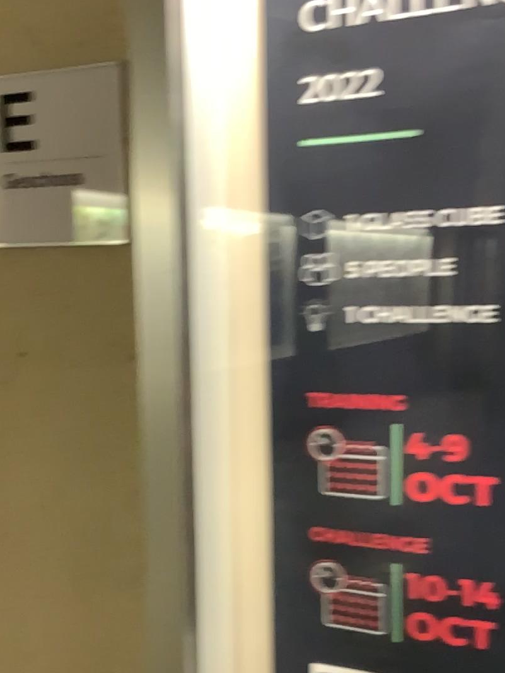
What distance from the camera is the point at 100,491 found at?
1.28 m

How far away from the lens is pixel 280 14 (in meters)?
1.10

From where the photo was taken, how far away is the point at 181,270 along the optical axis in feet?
3.41

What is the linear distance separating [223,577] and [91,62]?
638 millimetres

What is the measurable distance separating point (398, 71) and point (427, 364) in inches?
11.7

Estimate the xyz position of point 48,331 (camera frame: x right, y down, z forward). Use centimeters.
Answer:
(-26, -1, 131)

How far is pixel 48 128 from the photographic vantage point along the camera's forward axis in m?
1.28

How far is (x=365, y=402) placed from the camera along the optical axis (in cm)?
108

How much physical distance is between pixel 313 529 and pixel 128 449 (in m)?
0.25

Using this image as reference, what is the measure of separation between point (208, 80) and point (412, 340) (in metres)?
0.35

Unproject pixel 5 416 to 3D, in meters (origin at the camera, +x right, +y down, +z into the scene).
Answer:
(-0.33, 0.11, 1.35)

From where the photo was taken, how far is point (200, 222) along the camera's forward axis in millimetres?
1058

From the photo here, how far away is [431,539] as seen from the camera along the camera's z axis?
1056mm

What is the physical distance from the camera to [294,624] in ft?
3.70

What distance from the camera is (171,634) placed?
107cm

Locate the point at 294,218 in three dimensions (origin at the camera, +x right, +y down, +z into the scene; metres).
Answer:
(0.05, -0.13, 1.10)
